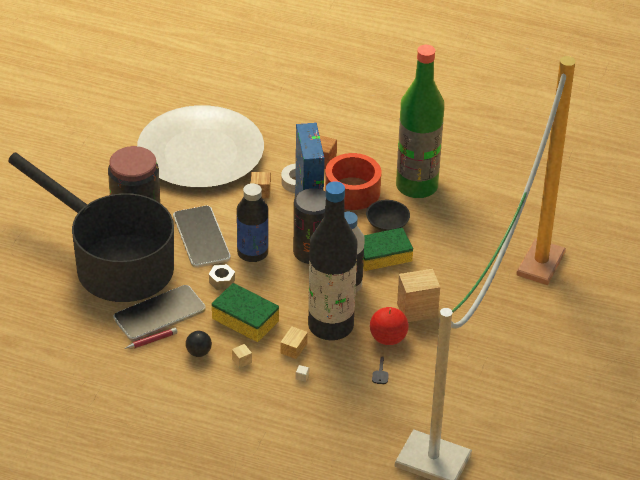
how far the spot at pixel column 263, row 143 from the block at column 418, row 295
~0.50m
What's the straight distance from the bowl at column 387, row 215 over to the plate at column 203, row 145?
~0.38m
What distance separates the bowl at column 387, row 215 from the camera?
~3.46m
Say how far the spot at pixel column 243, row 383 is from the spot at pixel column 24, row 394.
~0.35m
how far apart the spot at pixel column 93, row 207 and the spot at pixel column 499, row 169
~0.75m
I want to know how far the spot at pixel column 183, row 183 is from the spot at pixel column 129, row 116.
~0.23m
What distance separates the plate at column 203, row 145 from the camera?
~3.59m
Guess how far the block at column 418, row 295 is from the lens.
~3.24m
